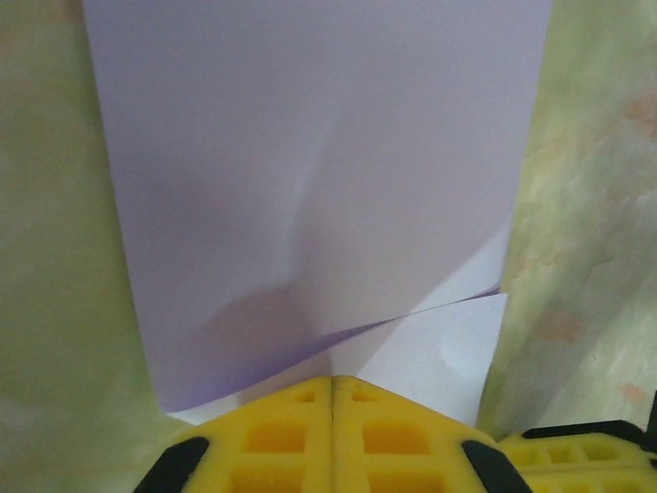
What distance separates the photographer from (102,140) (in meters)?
0.061

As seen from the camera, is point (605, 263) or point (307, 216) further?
point (605, 263)

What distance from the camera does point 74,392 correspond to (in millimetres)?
66

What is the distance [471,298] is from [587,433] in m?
0.073

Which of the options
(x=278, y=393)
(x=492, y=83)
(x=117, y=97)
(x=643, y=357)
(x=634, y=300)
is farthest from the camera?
(x=643, y=357)

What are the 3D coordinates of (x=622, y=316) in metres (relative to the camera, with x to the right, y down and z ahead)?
(0.152, 0.036, 0.206)

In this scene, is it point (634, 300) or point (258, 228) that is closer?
point (258, 228)

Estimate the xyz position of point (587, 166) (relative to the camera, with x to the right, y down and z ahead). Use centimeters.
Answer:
(9.7, -3.0, 14.9)

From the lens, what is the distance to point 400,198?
0.097 metres

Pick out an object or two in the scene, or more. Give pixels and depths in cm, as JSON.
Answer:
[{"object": "sheet", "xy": [308, 164], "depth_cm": 8.1}]

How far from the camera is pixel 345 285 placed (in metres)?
0.093

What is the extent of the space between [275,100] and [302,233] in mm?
26

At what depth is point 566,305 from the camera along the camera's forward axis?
165 millimetres

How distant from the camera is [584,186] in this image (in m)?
0.151

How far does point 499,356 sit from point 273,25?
12.8 cm

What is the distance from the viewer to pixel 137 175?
64 millimetres

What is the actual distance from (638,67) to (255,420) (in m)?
0.185

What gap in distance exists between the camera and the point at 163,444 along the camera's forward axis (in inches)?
3.06
